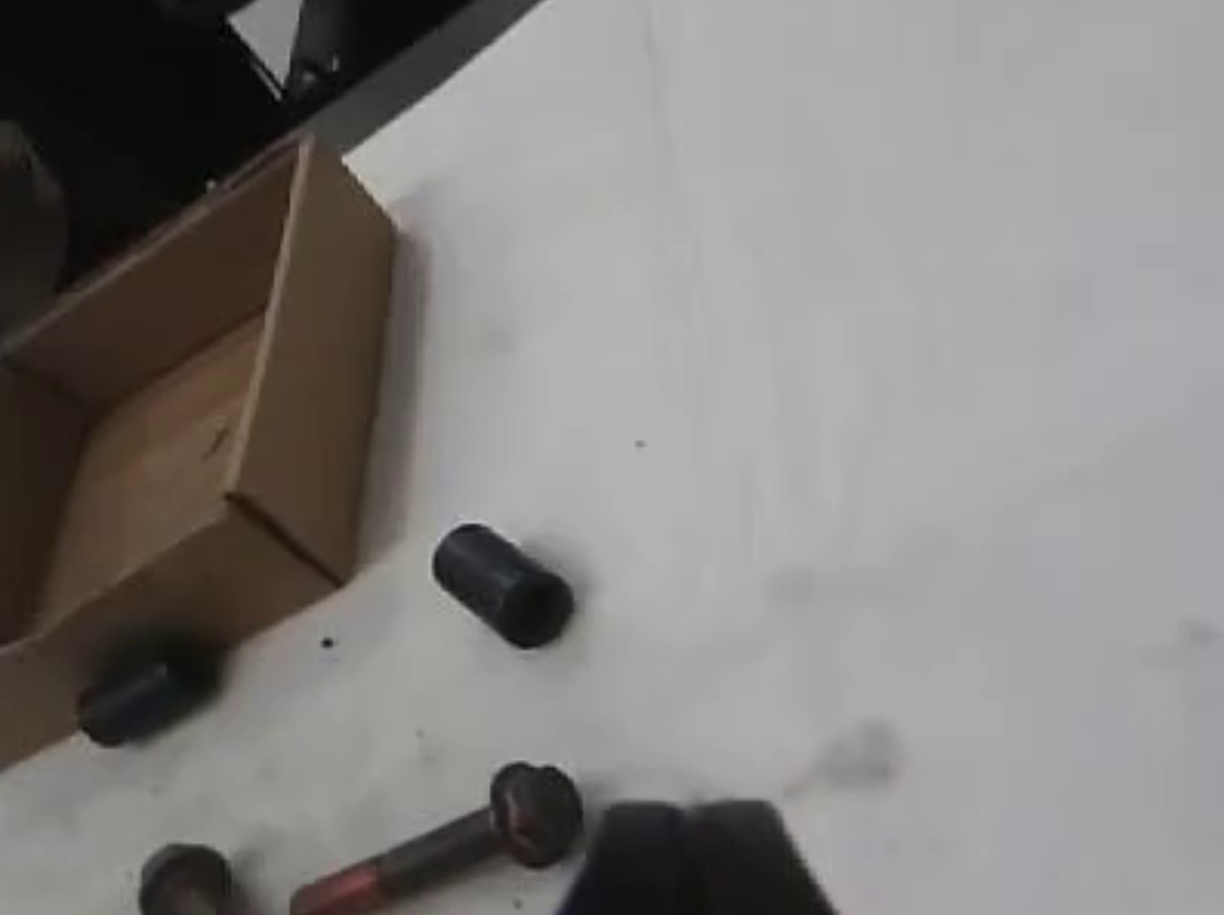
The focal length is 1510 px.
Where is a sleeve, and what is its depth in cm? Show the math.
Position in the image: (507, 583)
Opposite edges: (478, 617), (526, 553)
Size in the image = sqrt((526 - 478)**2 + (617 - 553)**2) = 80 px
True size ~ 1.7 cm
Depth = focal length * true size / size in the image = 1510 * 1.7 / 80 = 32.1 cm
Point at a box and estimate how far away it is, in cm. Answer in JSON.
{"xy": [316, 380], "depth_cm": 39.4}
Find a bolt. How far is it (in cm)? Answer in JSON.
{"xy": [436, 848], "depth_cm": 29.7}
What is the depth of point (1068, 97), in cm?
32.1
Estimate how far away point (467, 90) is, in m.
0.501
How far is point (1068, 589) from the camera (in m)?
0.250
